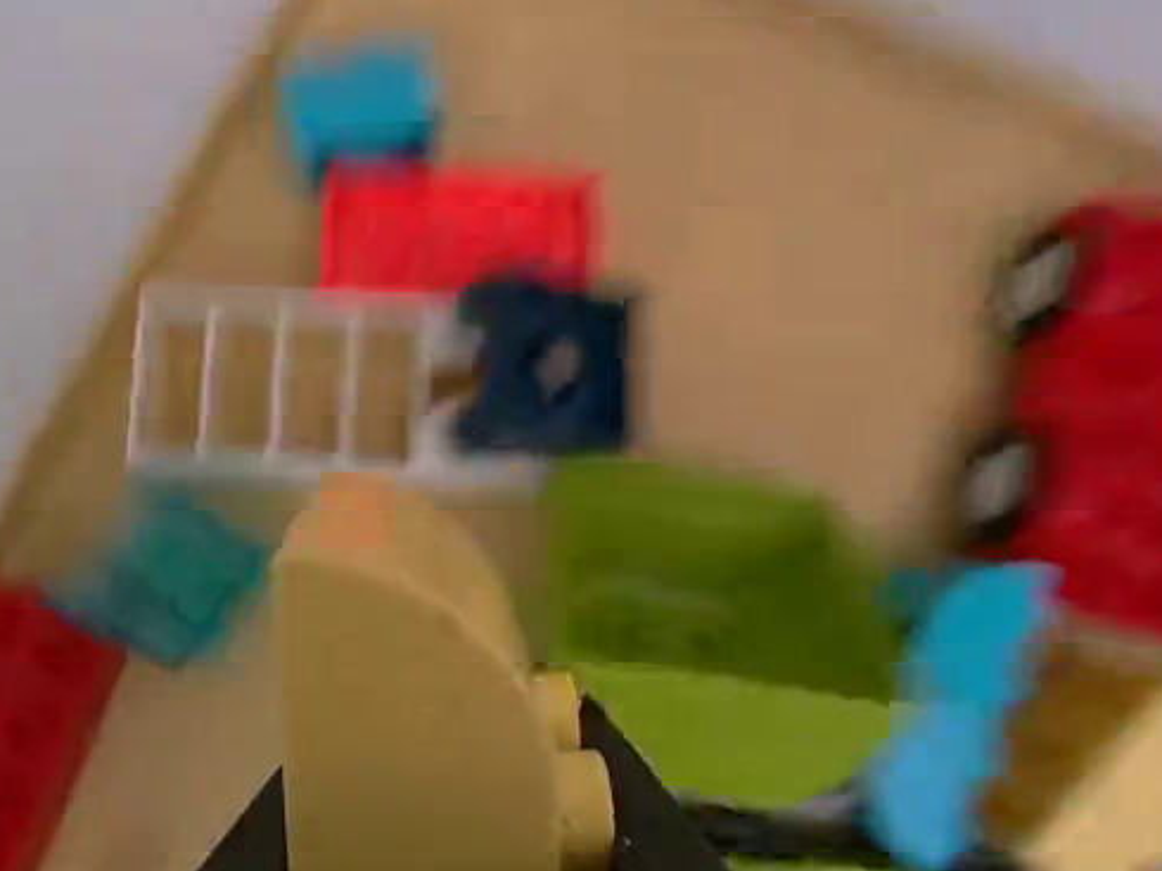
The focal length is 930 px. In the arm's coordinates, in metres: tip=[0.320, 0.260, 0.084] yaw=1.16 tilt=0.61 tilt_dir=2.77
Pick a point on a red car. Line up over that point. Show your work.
Red car: pixel (1080, 487)
Spot straight below the gripper: (459, 779)
Error right in the image ≈ 0.123 m
Error up in the image ≈ 0.038 m
Image right, in the arm's axes = (cos(yaw), sin(yaw)) = (cos(1.16), sin(1.16)) = (0.399, 0.917)
Image up, in the arm's axes = (-sin(yaw), cos(yaw)) = (-0.917, 0.399)
Move = error right × image right + error up × image up = 0.123 × (0.399, 0.917) + 0.038 × (-0.917, 0.399) = (0.014, 0.128) m
Goal = tip + move = (0.320, 0.260) + (0.014, 0.128) = (0.334, 0.388) m
Length of the move = √(0.014² + 0.128²) = 0.129 m
Lined up before moving (within 0.02 m)? 0.129 ≥ 0.02, so no
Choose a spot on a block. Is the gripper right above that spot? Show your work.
Block: pixel (20, 682)
Spot straight below the gripper: (459, 779)
Error right in the image ≈ -0.090 m
Error up in the image ≈ 0.000 m
Image right, in the arm's axes = (cos(yaw), sin(yaw)) = (cos(1.16), sin(1.16)) = (0.399, 0.917)
Image up, in the arm's axes = (-sin(yaw), cos(yaw)) = (-0.917, 0.399)
Move = error right × image right + error up × image up = -0.090 × (0.399, 0.917) + 0.000 × (-0.917, 0.399) = (-0.036, -0.083) m
Goal = tip + move = (0.320, 0.260) + (-0.036, -0.083) = (0.284, 0.177) m
Length of the move = √((-0.036)² + (-0.083)²) = 0.090 m
Lined up (within 0.02 m)? 0.090 ≥ 0.02, so no
